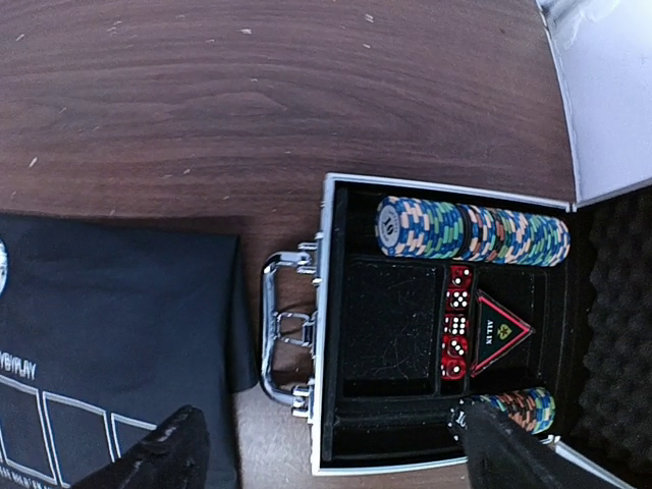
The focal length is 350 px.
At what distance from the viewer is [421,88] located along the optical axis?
0.271 metres

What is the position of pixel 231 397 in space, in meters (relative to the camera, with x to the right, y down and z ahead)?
(-0.071, 0.112, 0.226)

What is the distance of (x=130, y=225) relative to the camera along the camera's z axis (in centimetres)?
23.4

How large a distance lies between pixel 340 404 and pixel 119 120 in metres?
0.282

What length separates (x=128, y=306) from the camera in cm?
21.9

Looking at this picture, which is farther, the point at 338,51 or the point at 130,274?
the point at 338,51

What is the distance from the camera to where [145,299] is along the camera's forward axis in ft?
0.721

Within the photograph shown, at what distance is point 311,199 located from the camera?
0.822 ft

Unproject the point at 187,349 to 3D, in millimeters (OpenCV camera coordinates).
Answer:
(-97, 73, 214)

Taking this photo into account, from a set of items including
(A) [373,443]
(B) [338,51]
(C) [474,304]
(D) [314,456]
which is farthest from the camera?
(B) [338,51]

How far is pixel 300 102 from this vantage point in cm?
25.7

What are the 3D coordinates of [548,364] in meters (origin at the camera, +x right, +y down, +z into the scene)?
(0.178, 0.100, 0.233)

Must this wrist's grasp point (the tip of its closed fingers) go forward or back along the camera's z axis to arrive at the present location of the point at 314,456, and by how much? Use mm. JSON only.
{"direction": "forward", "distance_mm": 107}

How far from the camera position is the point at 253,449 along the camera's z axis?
0.225 meters

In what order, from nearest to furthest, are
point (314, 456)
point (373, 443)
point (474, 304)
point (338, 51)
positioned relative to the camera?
point (314, 456) < point (373, 443) < point (474, 304) < point (338, 51)

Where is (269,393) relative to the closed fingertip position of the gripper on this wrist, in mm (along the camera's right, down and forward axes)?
(-44, 50, 130)

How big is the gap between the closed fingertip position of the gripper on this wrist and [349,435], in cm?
15.8

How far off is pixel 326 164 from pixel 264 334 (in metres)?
0.131

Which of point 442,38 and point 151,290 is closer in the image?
point 151,290

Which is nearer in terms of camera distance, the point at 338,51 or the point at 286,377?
the point at 286,377

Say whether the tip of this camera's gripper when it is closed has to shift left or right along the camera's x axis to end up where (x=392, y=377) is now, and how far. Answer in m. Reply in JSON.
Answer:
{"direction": "right", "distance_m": 0.044}

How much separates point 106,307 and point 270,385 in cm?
13.5

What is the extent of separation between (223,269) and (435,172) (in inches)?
6.93

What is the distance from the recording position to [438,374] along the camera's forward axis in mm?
232

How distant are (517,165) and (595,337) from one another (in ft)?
0.538

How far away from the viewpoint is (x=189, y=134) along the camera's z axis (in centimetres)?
24.5

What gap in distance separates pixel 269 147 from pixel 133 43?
17.4 cm
